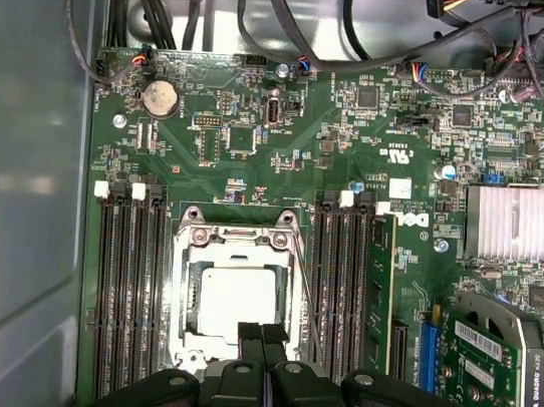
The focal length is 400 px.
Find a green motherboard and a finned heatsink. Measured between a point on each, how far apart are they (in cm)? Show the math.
Green motherboard: pixel (221, 136), depth ≈ 23.5 cm
Finned heatsink: pixel (508, 219), depth ≈ 22.7 cm
Gap across the image ≈ 17.2 cm
Depth gap = 23.5 - 22.7 = 0.8 cm
Total distance = sqrt(gap across the image^2 + depth gap^2) = sqrt(17.2^2 + 0.8^2) = 17.2 cm
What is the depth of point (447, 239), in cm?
23.6
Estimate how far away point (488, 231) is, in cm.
22.6
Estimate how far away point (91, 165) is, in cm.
23.4
